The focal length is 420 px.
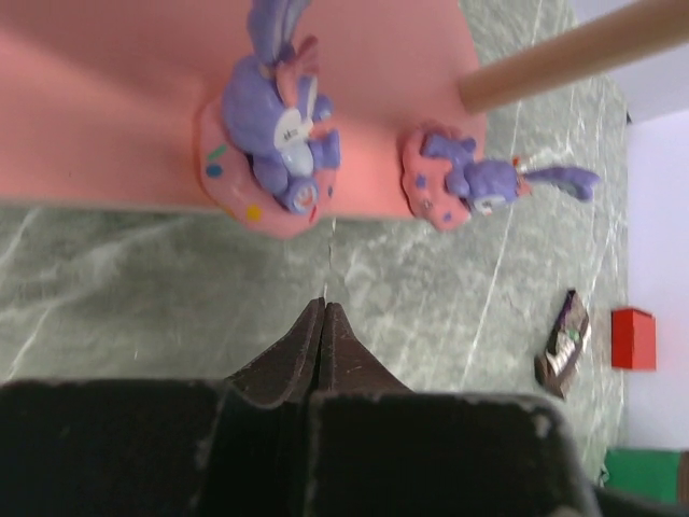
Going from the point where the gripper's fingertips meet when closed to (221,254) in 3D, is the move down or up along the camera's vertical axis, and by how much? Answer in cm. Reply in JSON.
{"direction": "up", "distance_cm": 2.1}

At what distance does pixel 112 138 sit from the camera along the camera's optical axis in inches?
5.54

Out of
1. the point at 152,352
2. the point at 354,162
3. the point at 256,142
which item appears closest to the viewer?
the point at 256,142

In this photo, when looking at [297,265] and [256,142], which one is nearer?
[256,142]

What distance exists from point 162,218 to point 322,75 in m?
0.10

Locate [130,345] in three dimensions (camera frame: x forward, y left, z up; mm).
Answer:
(167, 85, -34)

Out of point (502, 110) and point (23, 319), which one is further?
point (502, 110)

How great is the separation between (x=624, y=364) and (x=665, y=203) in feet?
0.97

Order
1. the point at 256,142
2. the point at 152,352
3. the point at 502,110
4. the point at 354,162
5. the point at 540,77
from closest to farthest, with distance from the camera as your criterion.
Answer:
1. the point at 256,142
2. the point at 152,352
3. the point at 354,162
4. the point at 540,77
5. the point at 502,110

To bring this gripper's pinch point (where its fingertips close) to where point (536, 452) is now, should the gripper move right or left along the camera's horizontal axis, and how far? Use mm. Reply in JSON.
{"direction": "right", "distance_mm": 20}

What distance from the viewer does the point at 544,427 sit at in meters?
0.03

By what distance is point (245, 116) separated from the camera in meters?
0.13

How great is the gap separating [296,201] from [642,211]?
751 millimetres

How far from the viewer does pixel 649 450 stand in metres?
0.51

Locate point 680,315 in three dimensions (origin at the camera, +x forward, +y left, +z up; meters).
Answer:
(0.629, -0.510, -0.081)

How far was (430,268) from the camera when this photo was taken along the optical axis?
0.993 ft

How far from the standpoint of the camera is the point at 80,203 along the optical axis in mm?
135

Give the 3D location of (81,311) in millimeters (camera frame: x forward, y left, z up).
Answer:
(156, 98, -19)

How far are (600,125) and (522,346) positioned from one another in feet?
1.30

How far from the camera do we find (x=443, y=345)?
0.31m

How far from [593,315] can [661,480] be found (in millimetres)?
194

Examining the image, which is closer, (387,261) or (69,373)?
(69,373)

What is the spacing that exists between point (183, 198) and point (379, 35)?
0.15 metres

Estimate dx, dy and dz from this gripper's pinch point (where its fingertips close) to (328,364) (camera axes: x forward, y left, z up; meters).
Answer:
(-0.060, -0.003, -0.004)

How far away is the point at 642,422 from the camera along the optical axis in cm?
62.5

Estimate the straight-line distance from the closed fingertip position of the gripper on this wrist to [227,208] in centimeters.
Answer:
5.2

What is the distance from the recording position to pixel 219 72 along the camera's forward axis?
168mm
